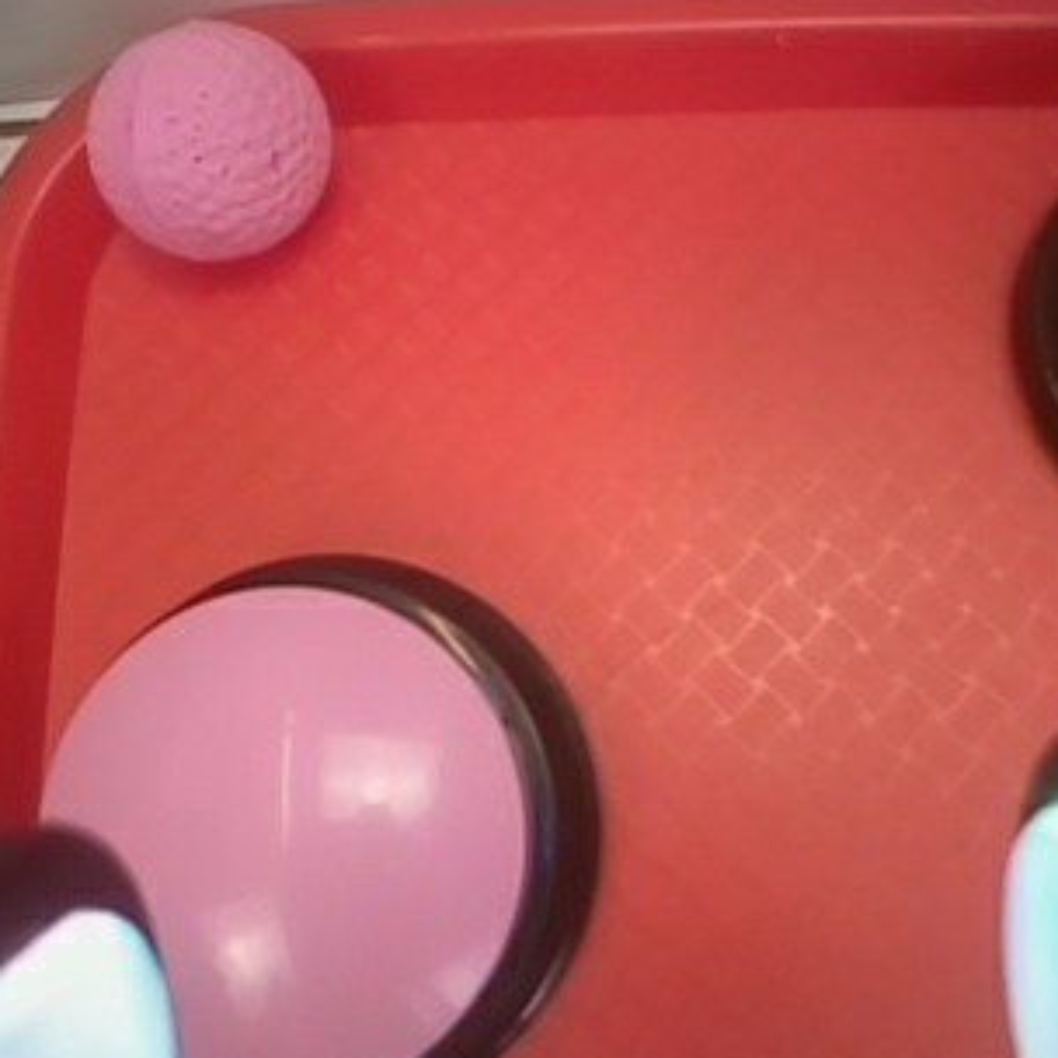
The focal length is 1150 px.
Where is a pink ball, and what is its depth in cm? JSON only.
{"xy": [207, 123], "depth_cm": 17.8}
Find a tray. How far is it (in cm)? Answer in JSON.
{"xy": [624, 346], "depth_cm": 20.5}
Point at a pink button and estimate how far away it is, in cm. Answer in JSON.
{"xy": [304, 774], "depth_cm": 15.5}
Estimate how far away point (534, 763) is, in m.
0.165
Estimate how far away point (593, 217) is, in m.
0.211
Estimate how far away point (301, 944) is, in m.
0.151
